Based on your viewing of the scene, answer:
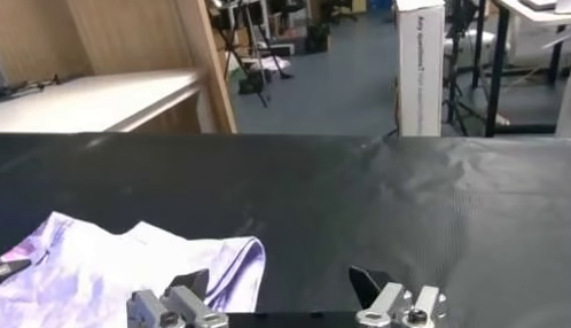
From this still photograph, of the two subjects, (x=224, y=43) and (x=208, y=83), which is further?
(x=224, y=43)

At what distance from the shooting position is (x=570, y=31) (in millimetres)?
2742

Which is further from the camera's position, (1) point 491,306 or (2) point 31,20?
(2) point 31,20

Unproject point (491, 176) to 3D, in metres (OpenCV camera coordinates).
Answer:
(0.234, 0.014, 0.442)

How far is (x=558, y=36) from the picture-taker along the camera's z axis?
2751 mm

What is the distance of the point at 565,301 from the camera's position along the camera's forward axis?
0.28 metres

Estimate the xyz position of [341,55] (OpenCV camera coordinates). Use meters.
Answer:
(0.651, -1.276, 4.600)

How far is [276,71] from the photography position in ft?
14.50

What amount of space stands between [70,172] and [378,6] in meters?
6.68

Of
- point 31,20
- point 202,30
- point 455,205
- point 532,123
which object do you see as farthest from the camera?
point 532,123

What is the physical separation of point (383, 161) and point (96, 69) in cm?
162.7

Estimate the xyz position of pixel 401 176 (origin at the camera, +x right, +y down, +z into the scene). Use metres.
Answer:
(0.142, 0.015, 0.471)

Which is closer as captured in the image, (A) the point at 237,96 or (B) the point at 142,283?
(B) the point at 142,283

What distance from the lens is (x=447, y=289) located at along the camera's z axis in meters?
0.31

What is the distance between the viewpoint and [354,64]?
418.9 centimetres

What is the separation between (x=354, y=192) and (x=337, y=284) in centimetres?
15.1

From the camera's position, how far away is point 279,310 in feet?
1.02

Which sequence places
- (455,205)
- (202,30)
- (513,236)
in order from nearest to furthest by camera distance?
(513,236) < (455,205) < (202,30)

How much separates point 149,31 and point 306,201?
1426 millimetres

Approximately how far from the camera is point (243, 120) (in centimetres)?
320.9

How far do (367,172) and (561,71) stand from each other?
3167mm

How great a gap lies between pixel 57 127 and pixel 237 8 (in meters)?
4.08

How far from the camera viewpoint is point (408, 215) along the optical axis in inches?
15.72
